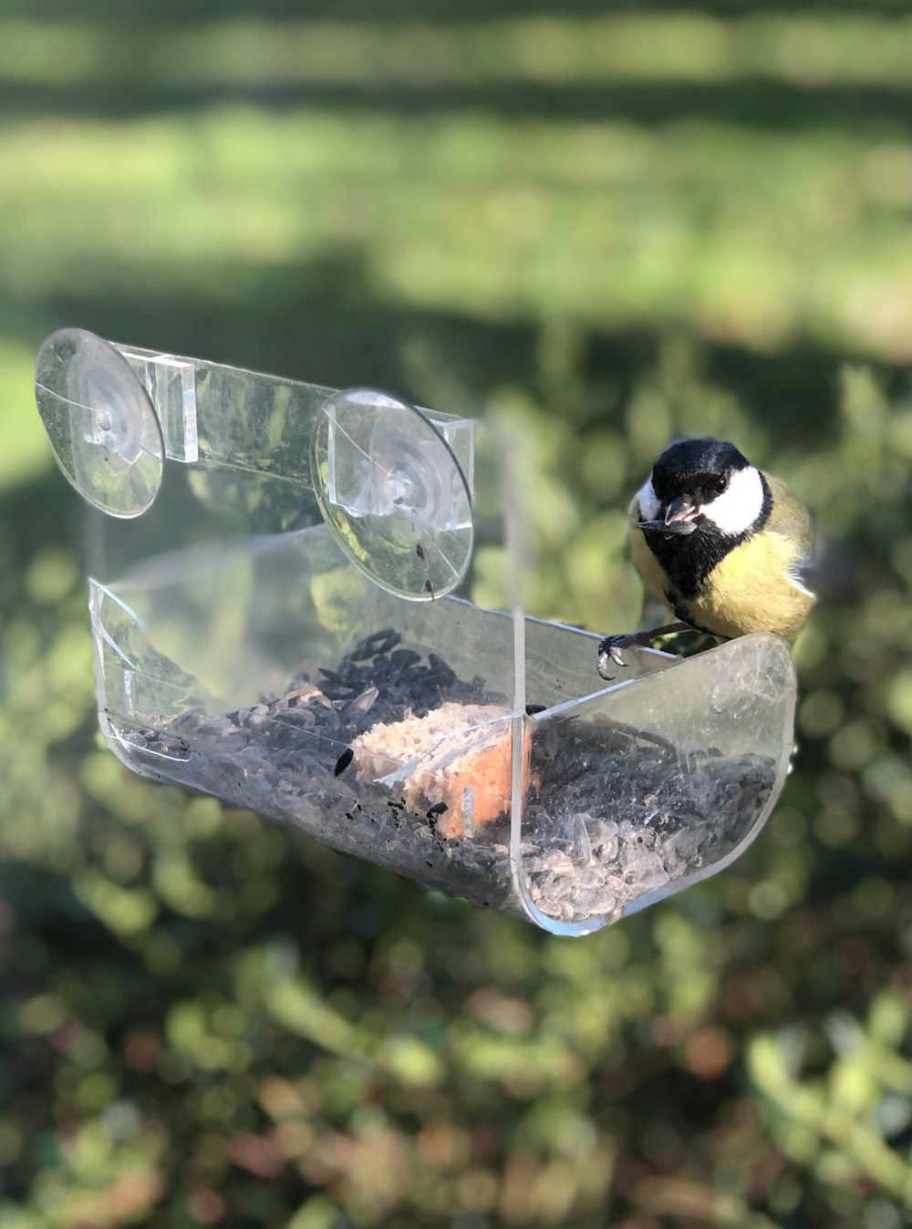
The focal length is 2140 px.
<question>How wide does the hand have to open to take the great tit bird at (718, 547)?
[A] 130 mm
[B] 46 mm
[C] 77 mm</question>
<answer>B</answer>
